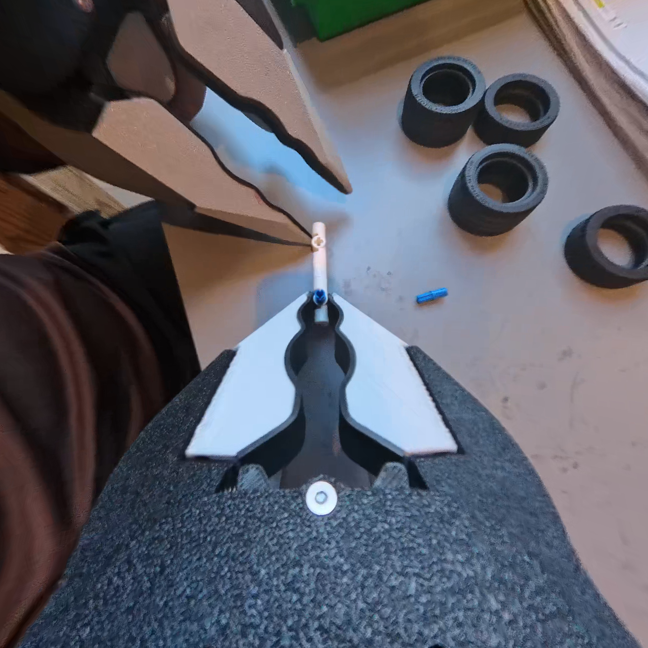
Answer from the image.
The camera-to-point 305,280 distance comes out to 15.9 centimetres.
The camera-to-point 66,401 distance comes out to 16.2 centimetres.
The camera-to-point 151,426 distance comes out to 6.9 centimetres.
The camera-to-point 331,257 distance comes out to 16.2 centimetres.
